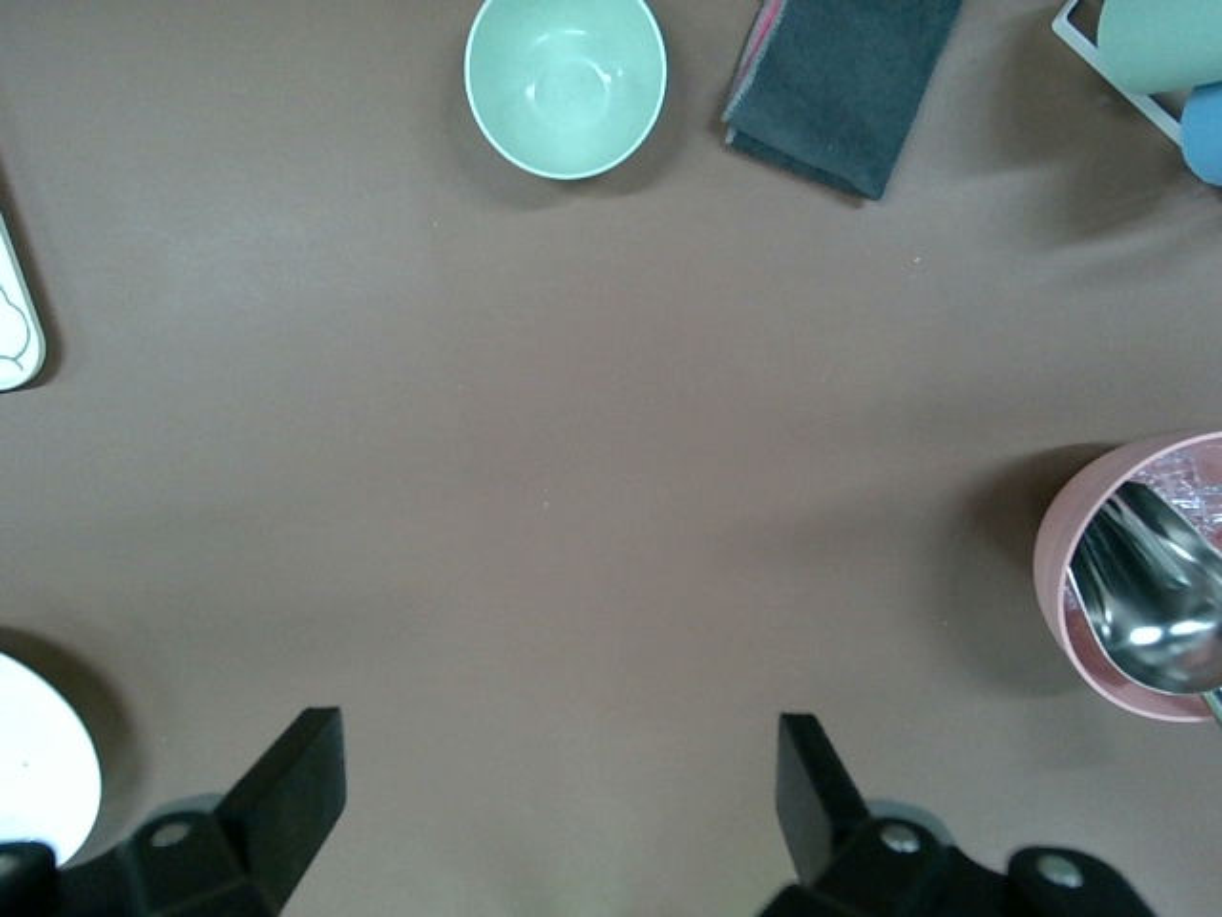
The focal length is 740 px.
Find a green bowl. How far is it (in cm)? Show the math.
Pixel: (566, 75)
Edges: (466, 89), (663, 89)
Apparent span = 663 - 466 = 197 px
Actual span ~ 11.9 cm
Distance from the camera = focal length * actual span / apparent span = 740 * 11.9 / 197 = 44.7 cm
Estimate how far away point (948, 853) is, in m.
0.10
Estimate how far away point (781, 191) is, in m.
0.50
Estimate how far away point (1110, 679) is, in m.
0.50
